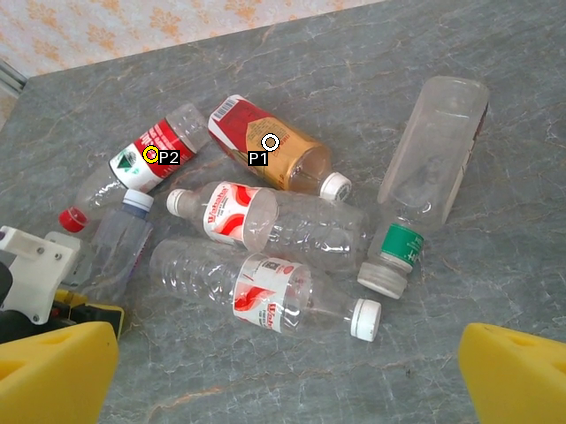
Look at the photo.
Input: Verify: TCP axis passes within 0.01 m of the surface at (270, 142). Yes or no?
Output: No
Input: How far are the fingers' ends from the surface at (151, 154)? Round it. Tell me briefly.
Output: The surface at (151, 154) is 0.37 m away.
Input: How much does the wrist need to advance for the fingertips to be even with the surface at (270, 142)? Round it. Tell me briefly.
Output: Something like 0.28 m.
